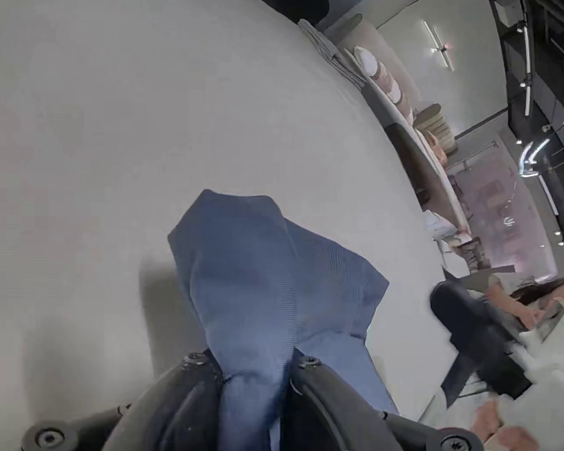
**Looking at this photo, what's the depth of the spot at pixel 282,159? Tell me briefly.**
The spot at pixel 282,159 is at a depth of 28.7 cm.

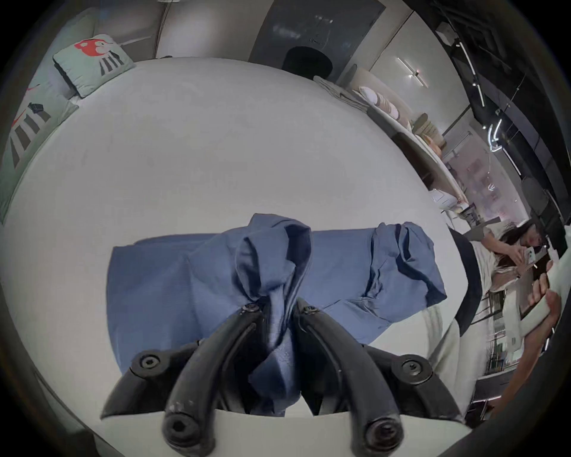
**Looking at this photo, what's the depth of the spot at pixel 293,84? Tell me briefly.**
The spot at pixel 293,84 is at a depth of 59.0 cm.

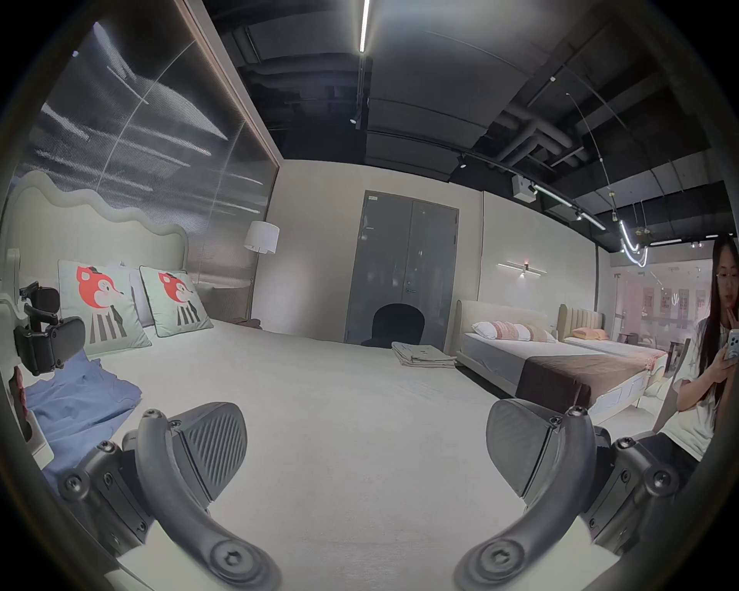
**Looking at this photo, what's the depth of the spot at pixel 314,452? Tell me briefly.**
The spot at pixel 314,452 is at a depth of 35.5 cm.

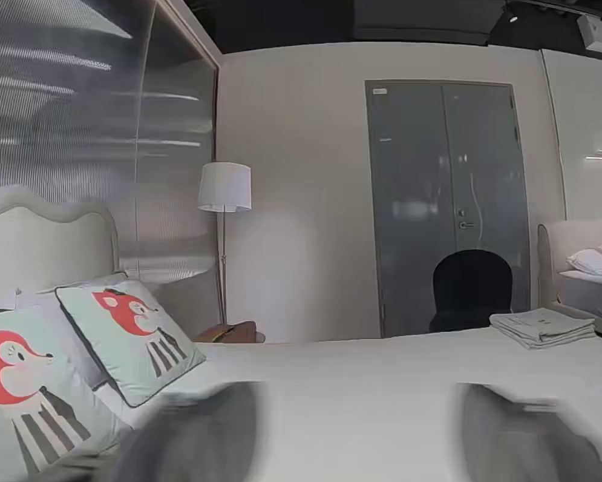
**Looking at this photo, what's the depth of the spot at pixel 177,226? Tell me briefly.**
The spot at pixel 177,226 is at a depth of 234.5 cm.

